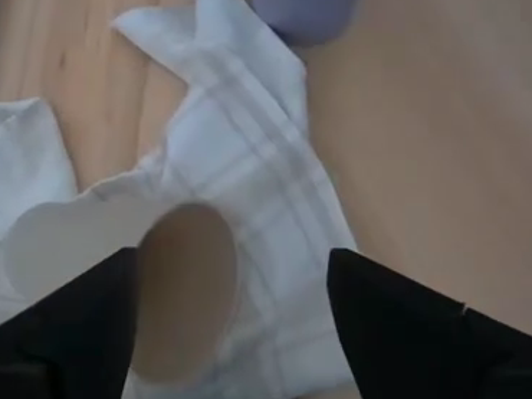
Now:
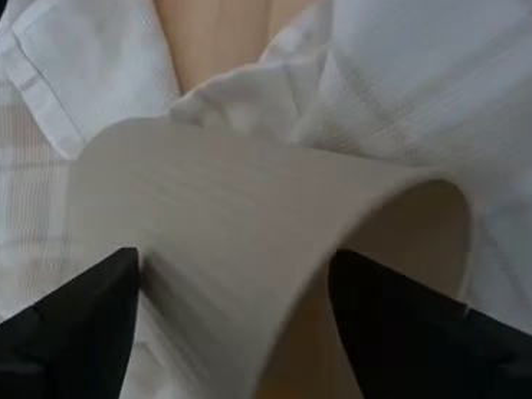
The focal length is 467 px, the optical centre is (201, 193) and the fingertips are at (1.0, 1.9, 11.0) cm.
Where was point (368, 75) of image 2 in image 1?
[184, 174]
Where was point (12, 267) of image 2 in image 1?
out of view
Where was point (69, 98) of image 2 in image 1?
[0, 200]
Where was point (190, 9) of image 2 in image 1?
[88, 145]
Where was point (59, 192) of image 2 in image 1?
out of view
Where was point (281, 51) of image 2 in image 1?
[143, 167]
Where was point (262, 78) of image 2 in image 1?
[132, 179]
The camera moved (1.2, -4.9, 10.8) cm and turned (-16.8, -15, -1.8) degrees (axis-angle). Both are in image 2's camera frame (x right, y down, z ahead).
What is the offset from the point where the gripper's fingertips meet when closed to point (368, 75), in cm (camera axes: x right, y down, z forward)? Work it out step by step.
Match in image 1: (184, 174)
Lens distortion: small
With the camera's turn undone = (184, 174) rotated by (16.8, 15, 1.8) degrees = (315, 29)
Disparity in x = 315 - 368 = -53 px
Pixels from centre = 315 - 201 = 114 px
Depth = (focal length · move right - pixels from centre · move ahead) / disparity = (467 · 1.2 - 114 · 10.8) / (-53) = (560.4 - 1231.2) / (-53) = -670.8 / (-53) = 12.7 cm
Right of the camera = (x - centre x) · depth / focal length = (368 - 201) · 12.7 / 467 = 4.5 cm
Down from the camera = (y - centre y) · depth / focal length = (75 - 193) · 12.7 / 467 = -3.2 cm
Offset = (right, down, depth) - fingertips = (4.5, -3.2, 12.7) - (1.0, 1.9, 11.0) = (3.5, -5.1, 1.7) cm
Would closing now pinch that exact spot? no
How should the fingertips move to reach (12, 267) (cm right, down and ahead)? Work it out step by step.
Match in image 1: out of view, so can't triangulate
Depth ≈ 20.1 cm
Right of the camera = (x - centre x) · depth / focal length = (12 - 201) · 20.1 / 467 = -8.1 cm
Down from the camera = (y - centre y) · depth / focal length = (267 - 193) · 20.1 / 467 = 3.2 cm
Offset = (right, down, depth) - fingertips = (-8.1, 3.2, 20.1) - (1.0, 1.9, 11.0) = (-9.1, 1.3, 9.1) cm
Would closing now pinch that exact spot? no
